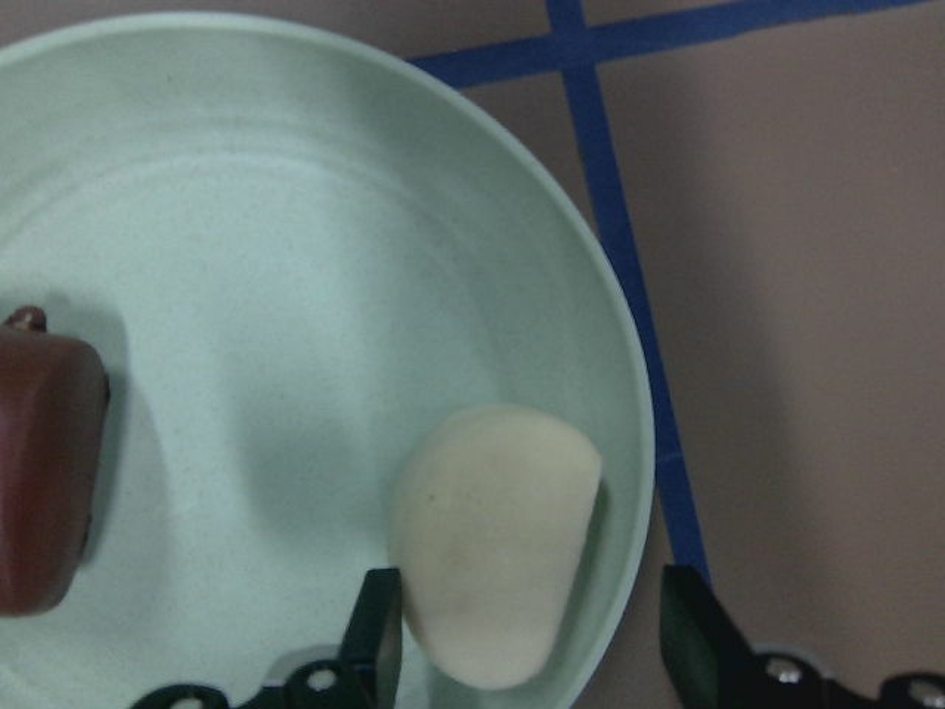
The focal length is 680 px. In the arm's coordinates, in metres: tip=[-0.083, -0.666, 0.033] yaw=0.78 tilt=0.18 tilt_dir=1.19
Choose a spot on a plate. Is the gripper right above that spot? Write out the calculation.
Plate: pixel (310, 259)
Where the gripper would land: (529, 602)
Error right in the image ≈ -0.050 m
Error up in the image ≈ 0.083 m
Image right, in the arm's axes = (cos(yaw), sin(yaw)) = (cos(0.78), sin(0.78)) = (0.711, 0.703)
Image up, in the arm's axes = (-sin(yaw), cos(yaw)) = (-0.703, 0.711)
Move = error right · image right + error up · image up = -0.050 · (0.711, 0.703) + 0.083 · (-0.703, 0.711) = (-0.094, 0.024) m
Goal = tip + move = (-0.083, -0.666) + (-0.094, 0.024) = (-0.177, -0.642) m
Distance to move = √((-0.094)² + 0.024²) = 0.097 m
Lined up (within 0.02 m)? 0.097 ≥ 0.02, so no
